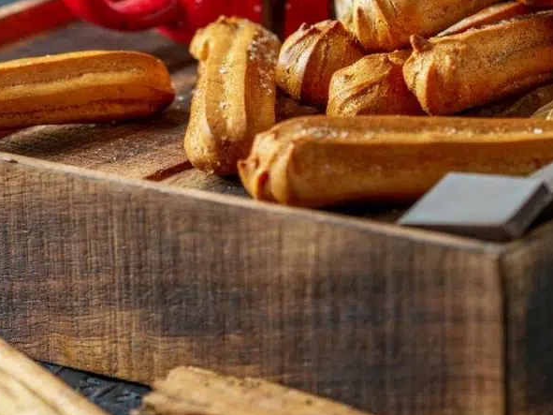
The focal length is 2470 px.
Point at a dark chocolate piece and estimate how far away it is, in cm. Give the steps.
Pixel: (481, 205)
Opposite edges: (400, 218), (548, 201)
Size in pixels = √((548 − 400)² + (218 − 201)²) = 149 px
Physical size ≈ 3.2 cm
Distance = focal length × physical size / size in pixels = 2470 × 3.2 / 149 = 53.0 cm
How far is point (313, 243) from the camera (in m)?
0.544
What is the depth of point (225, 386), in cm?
55.5
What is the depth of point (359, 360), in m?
0.547
